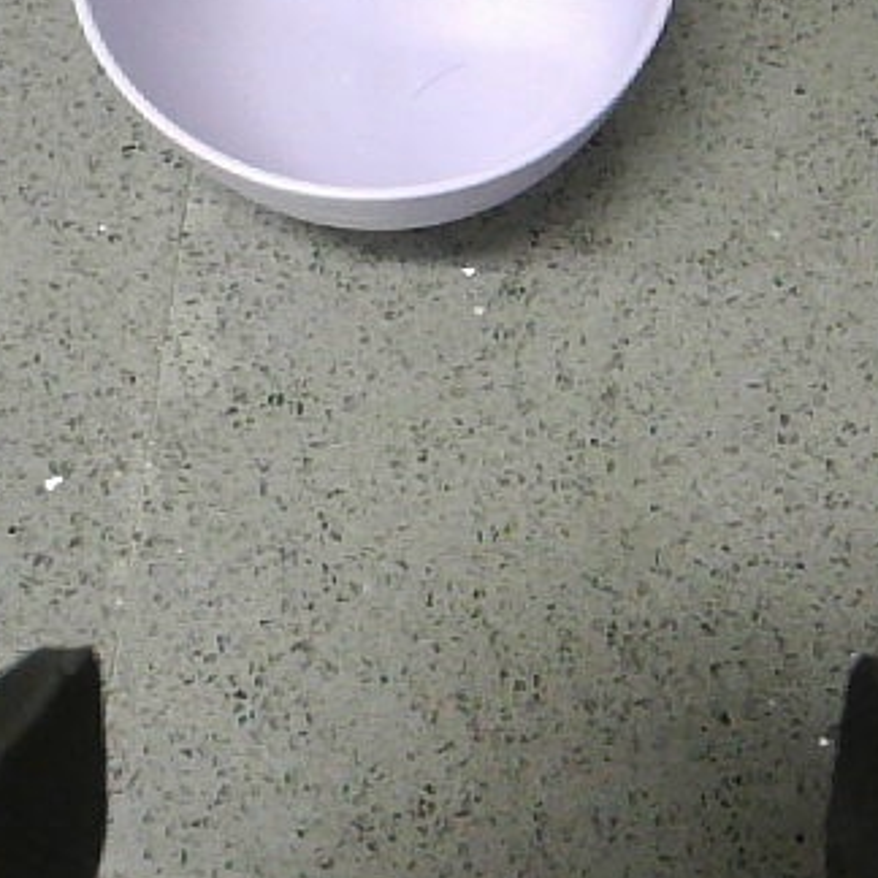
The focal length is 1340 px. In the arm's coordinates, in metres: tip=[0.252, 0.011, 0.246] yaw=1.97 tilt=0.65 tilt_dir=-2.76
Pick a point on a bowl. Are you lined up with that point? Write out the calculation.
Bowl: at (383, 12)
Going straight down, the gripper lands at: (451, 776)
Gap right in the picture: about -0.020 m
Gap up in the picture: about 0.189 m
Picture right, in the arm's axes = (cos(yaw), sin(yaw)) = (cos(1.97), sin(1.97)) = (-0.389, 0.921)
Picture up, in the arm's axes = (-sin(yaw), cos(yaw)) = (-0.921, -0.389)
Move = gap right * picture right + gap up * picture up = -0.020 * (-0.389, 0.921) + 0.189 * (-0.921, -0.389) = (-0.166, -0.092) m
Goal = tip + move = (0.252, 0.011) + (-0.166, -0.092) = (0.086, -0.081) m
Length of the move = sqrt((-0.166)^2 + (-0.092)^2) = 0.190 m
Lined up (within 0.02 m)? 0.190 >= 0.02, so no
